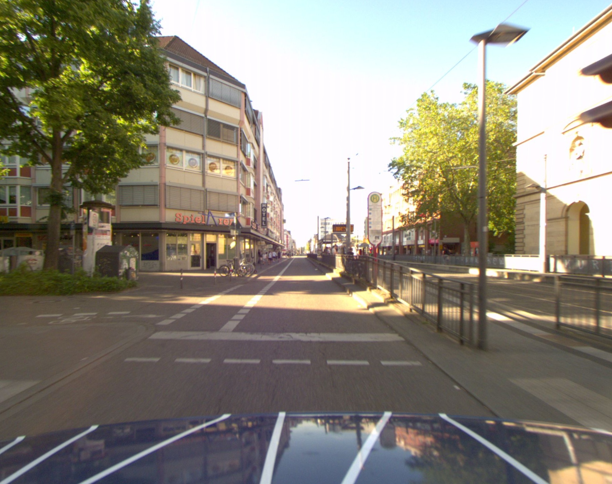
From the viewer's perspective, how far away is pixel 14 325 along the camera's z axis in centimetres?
650

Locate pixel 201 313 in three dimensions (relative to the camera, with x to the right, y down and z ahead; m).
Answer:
(-2.85, 1.91, 8.14)

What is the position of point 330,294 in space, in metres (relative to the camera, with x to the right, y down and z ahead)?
(0.86, 1.92, 11.52)

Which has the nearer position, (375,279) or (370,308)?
(370,308)

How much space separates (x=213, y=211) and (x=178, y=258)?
4888 millimetres

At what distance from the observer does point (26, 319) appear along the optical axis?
7004 millimetres

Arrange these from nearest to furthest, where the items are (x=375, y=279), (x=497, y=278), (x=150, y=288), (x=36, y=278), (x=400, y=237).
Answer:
(x=375, y=279) < (x=36, y=278) < (x=150, y=288) < (x=497, y=278) < (x=400, y=237)

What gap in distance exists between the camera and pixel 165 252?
888 inches

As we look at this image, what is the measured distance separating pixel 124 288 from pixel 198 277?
295 inches

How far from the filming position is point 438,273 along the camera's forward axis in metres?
20.6

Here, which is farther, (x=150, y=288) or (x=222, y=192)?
(x=222, y=192)

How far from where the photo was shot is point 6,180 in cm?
2180

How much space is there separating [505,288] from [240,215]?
20612 millimetres

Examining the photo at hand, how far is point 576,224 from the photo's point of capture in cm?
2350

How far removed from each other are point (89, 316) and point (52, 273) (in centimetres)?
537

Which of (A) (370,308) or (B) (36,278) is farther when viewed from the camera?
(B) (36,278)

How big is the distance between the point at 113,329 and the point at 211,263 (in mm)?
20698

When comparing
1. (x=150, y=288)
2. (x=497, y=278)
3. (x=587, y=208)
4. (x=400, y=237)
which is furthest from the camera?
(x=400, y=237)

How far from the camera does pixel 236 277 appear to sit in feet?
63.0

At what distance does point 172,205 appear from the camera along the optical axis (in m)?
22.9

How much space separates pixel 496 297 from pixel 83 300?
13.6 metres

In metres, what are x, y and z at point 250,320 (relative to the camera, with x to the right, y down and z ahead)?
(-1.37, 1.89, 7.37)

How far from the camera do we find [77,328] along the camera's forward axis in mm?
6294
